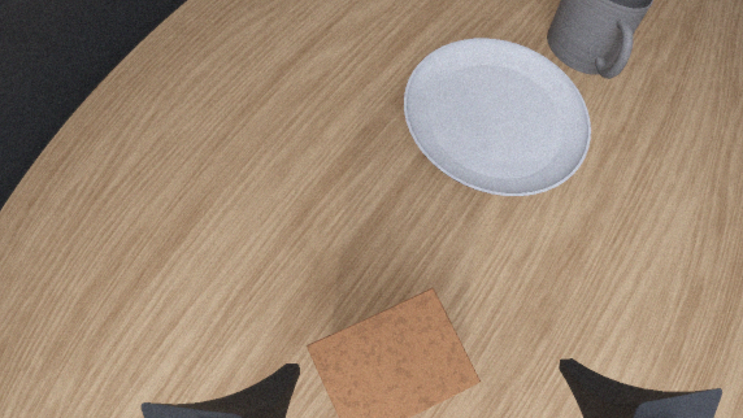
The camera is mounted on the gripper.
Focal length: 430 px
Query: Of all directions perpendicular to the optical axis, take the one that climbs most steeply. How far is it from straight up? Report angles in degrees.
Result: Approx. 68°
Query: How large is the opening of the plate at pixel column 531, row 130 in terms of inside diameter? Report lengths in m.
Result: Approx. 0.16 metres
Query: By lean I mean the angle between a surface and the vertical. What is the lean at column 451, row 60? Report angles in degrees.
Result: Approx. 60°
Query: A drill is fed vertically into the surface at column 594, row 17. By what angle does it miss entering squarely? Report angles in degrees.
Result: Approx. 90°
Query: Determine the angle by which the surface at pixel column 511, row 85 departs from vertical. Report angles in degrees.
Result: Approx. 90°
